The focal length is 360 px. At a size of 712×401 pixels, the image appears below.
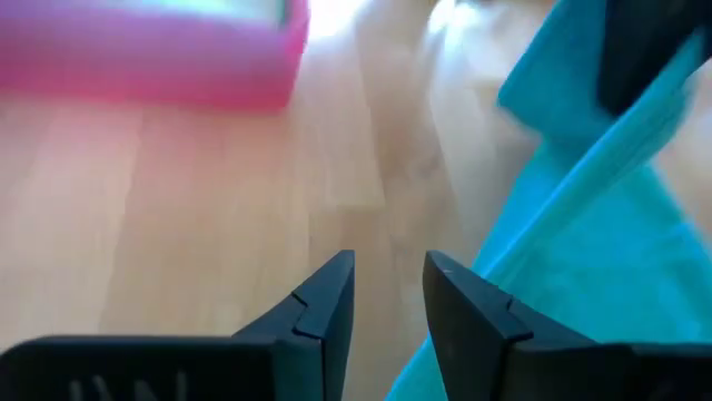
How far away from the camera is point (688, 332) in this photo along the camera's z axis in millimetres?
211

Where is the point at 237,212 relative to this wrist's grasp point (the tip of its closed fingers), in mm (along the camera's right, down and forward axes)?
(-77, -15, 87)

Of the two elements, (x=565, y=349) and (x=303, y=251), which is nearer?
(x=565, y=349)

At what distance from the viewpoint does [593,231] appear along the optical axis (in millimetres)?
242

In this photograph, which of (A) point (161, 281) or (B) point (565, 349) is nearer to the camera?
(B) point (565, 349)

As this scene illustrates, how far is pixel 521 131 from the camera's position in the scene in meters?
0.28

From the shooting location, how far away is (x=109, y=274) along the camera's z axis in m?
0.17

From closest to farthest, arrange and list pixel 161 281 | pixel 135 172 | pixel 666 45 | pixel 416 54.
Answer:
pixel 666 45 < pixel 161 281 < pixel 135 172 < pixel 416 54

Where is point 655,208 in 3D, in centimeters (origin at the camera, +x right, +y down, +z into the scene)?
(21.8, 0.3, 26.2)

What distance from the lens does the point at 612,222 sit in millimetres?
249

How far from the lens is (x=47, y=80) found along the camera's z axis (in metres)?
0.19

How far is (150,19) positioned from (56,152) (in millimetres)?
90

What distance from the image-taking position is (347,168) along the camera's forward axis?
228mm

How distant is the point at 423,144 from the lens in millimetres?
253

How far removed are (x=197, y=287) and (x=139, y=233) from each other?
0.139 feet

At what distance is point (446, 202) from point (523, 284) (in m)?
0.07

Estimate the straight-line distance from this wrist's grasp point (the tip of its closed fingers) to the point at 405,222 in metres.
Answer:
0.11

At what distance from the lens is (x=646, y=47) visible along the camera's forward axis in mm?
108

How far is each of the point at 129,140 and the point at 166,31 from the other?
0.222ft

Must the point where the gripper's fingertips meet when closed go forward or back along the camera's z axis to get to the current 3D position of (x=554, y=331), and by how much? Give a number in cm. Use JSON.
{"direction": "back", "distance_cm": 5.0}

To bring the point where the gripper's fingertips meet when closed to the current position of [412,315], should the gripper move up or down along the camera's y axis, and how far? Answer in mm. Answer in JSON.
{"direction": "down", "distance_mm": 39}

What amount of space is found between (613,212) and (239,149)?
259 millimetres

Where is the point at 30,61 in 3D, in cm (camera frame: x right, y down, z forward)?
(-16.9, -7.3, 18.3)

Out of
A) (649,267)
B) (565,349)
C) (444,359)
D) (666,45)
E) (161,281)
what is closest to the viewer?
(565,349)

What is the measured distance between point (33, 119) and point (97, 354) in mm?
236

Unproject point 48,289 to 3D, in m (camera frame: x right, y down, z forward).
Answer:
(-0.138, 0.038, 0.158)

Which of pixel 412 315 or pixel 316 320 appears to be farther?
pixel 412 315
